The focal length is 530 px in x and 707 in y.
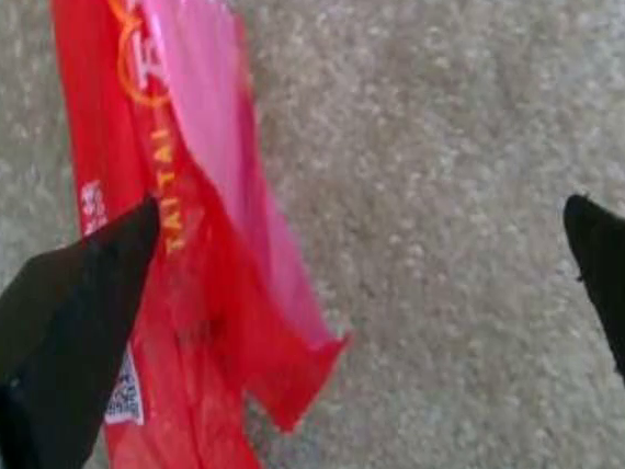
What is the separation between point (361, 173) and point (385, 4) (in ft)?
0.134

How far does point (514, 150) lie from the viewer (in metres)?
0.158

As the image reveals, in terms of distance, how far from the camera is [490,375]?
15.7 cm

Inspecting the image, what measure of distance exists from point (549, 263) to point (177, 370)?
0.109m

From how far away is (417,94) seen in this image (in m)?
0.162

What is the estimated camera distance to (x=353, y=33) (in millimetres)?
165

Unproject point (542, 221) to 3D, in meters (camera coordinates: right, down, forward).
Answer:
(0.069, -0.003, 0.157)

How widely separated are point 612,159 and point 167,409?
0.445 ft

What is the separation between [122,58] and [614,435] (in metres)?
0.155

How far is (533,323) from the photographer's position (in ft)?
0.513

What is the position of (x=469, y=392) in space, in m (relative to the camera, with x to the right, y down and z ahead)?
(0.047, 0.035, 0.158)

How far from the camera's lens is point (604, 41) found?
0.513ft

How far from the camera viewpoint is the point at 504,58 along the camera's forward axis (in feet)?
0.523

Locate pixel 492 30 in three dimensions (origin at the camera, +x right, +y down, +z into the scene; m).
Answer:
(0.055, -0.047, 0.160)

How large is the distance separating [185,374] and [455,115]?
97mm

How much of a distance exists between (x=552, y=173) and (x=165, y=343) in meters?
0.116

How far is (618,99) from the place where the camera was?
15.5 cm

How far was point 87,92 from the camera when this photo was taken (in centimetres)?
12.8
